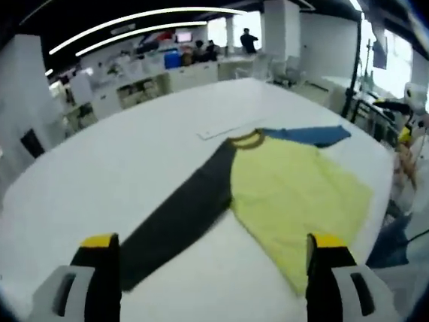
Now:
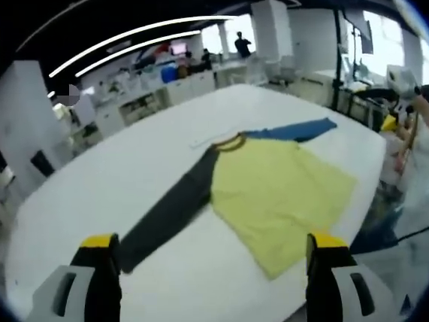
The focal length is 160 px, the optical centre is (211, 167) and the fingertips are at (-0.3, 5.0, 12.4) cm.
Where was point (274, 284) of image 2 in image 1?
[302, 300]
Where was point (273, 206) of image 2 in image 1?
[297, 214]
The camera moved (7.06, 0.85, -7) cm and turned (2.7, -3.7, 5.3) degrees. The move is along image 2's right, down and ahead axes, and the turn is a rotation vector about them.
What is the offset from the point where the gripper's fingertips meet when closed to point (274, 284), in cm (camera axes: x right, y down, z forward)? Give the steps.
Match in image 1: (302, 300)
Lens distortion: too large to triangulate
Depth by eye ~ 21.4 cm
Right of the camera ~ 11.3 cm
Down from the camera ~ 20.9 cm
Offset = (right, down, depth) - fingertips = (11.3, 20.9, 21.4) - (-0.3, 5.0, 12.4) = (11.6, 15.9, 9.0) cm
Between the fingers? no
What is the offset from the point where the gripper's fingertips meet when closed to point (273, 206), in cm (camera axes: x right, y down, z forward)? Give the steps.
Match in image 1: (297, 214)
Lens distortion: too large to triangulate
Depth by eye ~ 34.0 cm
Right of the camera ~ 14.1 cm
Down from the camera ~ 8.9 cm
Offset = (right, down, depth) - fingertips = (14.1, 8.9, 34.0) - (-0.3, 5.0, 12.4) = (14.4, 3.9, 21.6) cm
Between the fingers? no
